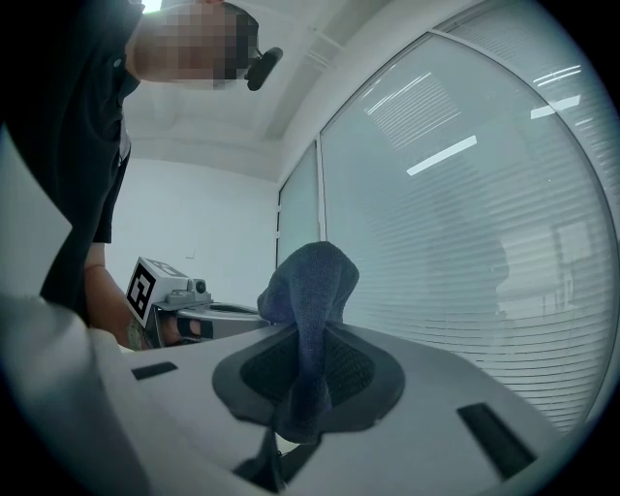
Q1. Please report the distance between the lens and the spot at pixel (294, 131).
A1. Roughly 148.3 cm

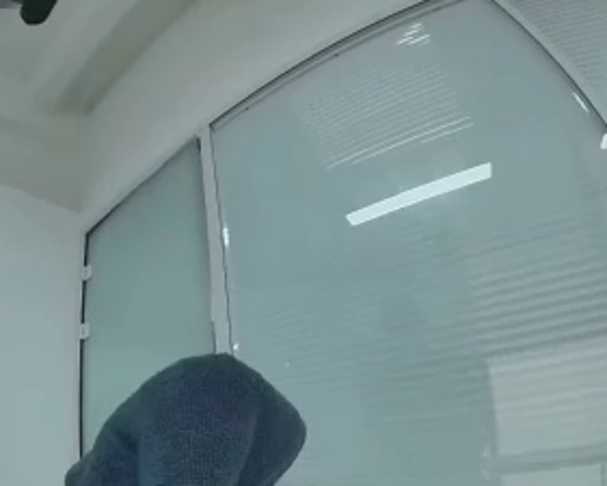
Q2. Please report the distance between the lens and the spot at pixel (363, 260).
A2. Roughly 82.7 cm

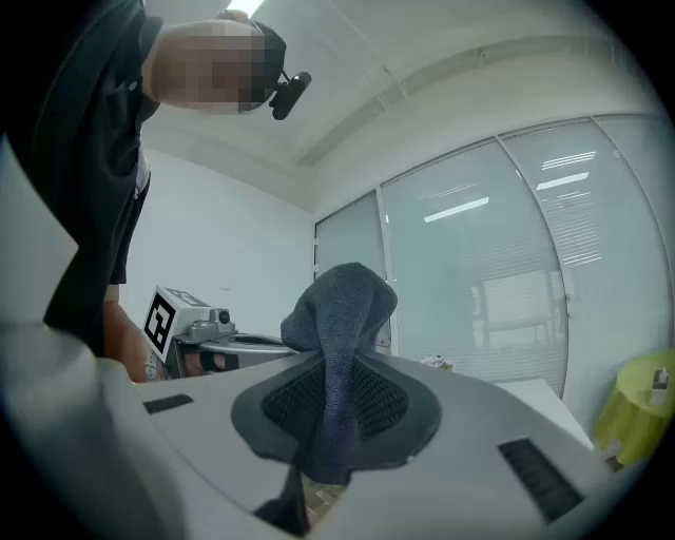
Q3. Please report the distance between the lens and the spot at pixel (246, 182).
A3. Roughly 151.8 cm

